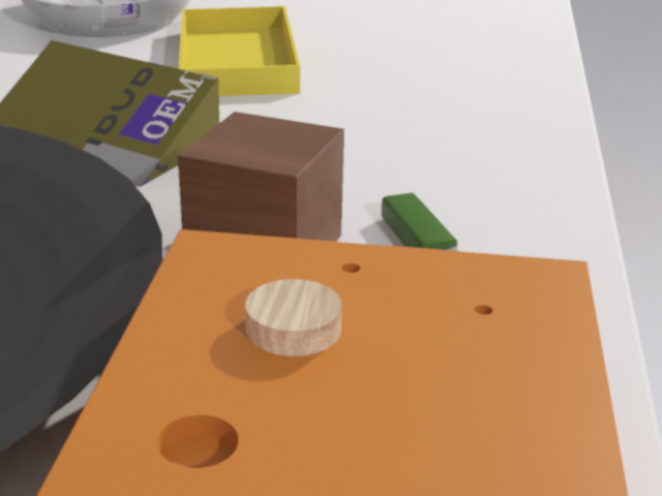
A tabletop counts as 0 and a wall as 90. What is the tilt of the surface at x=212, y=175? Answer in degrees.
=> 90
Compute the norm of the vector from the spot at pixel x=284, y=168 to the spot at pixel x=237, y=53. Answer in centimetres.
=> 25
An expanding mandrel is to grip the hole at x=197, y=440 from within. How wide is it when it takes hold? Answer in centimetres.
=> 2
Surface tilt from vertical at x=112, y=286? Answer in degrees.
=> 66
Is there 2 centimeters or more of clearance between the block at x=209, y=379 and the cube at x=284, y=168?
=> yes
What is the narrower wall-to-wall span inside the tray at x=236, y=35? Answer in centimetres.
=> 6
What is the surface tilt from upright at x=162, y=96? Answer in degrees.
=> 62
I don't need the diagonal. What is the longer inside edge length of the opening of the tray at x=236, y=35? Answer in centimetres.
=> 10
